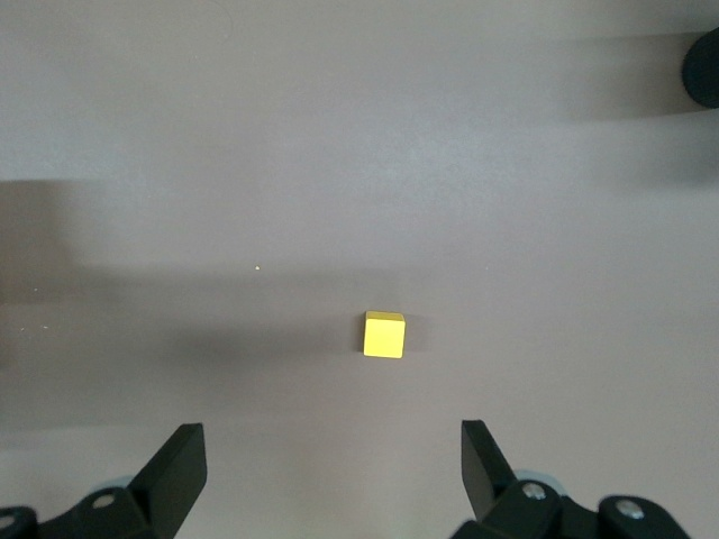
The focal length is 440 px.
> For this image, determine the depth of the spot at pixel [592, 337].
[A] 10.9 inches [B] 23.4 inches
[B]
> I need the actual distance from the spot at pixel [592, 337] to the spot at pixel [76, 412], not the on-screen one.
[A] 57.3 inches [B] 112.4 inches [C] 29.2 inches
[C]
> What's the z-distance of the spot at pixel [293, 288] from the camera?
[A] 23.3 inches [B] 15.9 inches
[A]
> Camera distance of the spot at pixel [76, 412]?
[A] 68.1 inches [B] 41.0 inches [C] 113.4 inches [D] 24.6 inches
[D]
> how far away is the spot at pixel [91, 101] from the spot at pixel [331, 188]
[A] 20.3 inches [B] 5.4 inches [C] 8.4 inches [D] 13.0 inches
[D]
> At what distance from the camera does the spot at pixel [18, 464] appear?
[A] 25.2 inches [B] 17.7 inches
[A]
